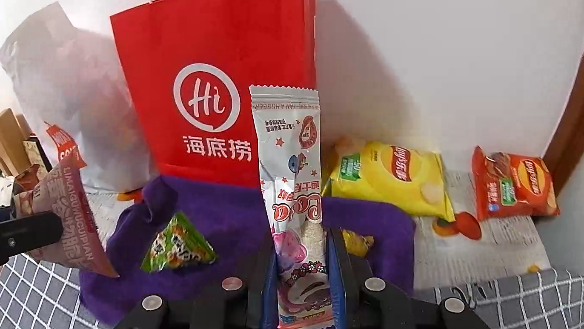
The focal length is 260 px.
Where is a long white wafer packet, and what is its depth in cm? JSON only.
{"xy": [285, 112], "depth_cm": 9.3}
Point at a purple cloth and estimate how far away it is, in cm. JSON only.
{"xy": [230, 216], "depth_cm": 32.5}
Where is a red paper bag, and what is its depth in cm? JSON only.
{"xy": [193, 53], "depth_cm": 22.6}
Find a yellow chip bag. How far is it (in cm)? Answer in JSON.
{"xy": [399, 176], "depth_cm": 33.1}
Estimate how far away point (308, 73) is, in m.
0.23
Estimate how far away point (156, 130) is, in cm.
30.1
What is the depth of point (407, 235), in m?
0.27
